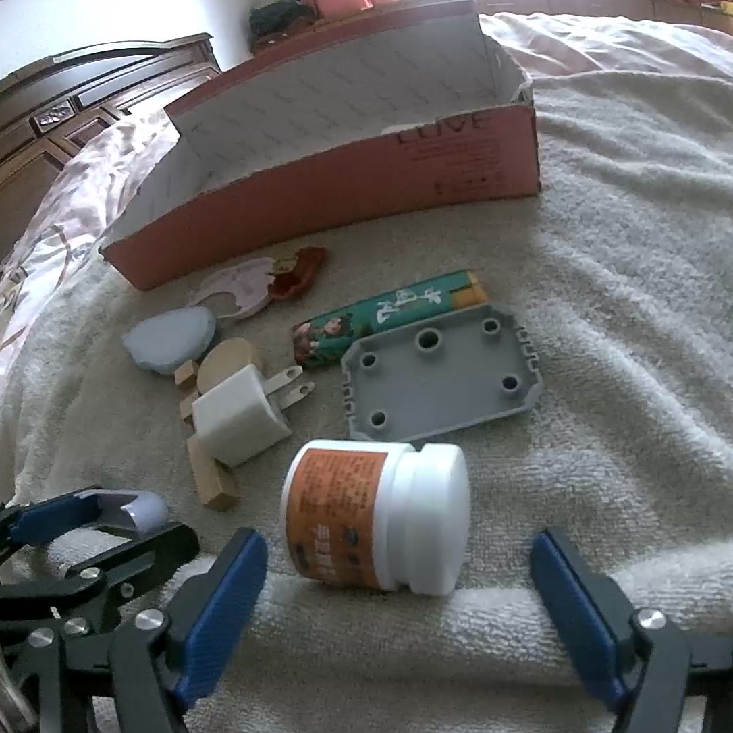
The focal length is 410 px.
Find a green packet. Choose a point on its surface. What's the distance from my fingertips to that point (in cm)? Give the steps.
Where the fingertips would meet: pixel (399, 539), depth ≈ 12.9 cm
Green packet: pixel (321, 339), depth ≈ 15.7 cm
Forward = object depth - fingertip depth = 15.7 - 12.9 = 2.8 cm
Right of the fingertips ≈ -3.0 cm
Down from the fingertips ≈ -7.0 cm
Total distance = sqrt(forward^2 + right^2 + down^2) = sqrt(2.8^2 + (-3.0)^2 + (-7.0)^2) = 8.1 cm
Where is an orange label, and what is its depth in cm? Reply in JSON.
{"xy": [333, 489], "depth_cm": 9.7}
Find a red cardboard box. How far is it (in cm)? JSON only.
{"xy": [400, 111], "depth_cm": 26.1}
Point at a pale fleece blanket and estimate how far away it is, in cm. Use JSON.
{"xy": [719, 312], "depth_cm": 12.3}
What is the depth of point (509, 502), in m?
0.12
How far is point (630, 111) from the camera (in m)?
0.20
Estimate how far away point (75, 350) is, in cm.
24.3
